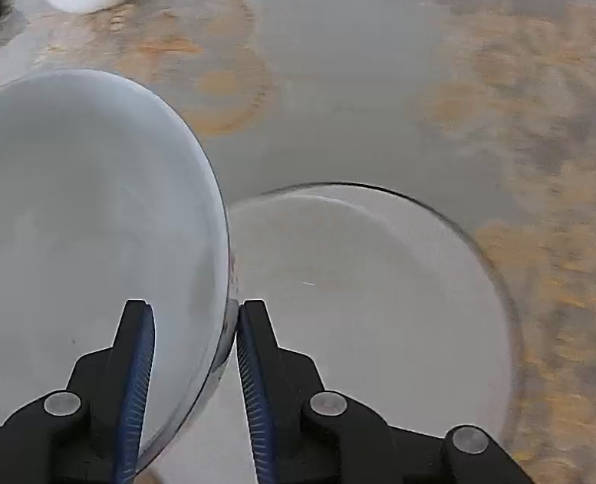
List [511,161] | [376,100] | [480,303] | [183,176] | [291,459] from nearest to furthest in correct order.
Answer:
[291,459], [183,176], [480,303], [511,161], [376,100]

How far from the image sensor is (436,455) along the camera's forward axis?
7.6 centimetres

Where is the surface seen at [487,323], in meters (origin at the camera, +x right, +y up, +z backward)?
(0.083, -0.036, -0.191)

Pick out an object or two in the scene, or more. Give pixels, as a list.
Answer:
- white plate [378,368]

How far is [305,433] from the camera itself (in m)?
0.078

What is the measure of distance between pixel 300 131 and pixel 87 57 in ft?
0.707

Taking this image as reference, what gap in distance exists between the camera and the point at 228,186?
0.955 ft

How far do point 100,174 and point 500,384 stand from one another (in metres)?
0.178

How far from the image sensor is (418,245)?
0.672 ft

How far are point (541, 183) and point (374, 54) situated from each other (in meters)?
0.136

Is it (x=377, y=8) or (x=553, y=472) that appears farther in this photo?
(x=377, y=8)

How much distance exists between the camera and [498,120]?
10.33 inches

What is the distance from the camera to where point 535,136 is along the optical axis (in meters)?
0.254

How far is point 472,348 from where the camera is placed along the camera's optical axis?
19.2 centimetres

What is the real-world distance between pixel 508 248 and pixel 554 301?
0.131 ft

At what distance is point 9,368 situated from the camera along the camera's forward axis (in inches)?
5.37

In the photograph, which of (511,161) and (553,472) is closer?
(553,472)

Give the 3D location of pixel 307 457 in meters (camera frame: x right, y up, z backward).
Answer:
(0.003, -0.036, -0.074)
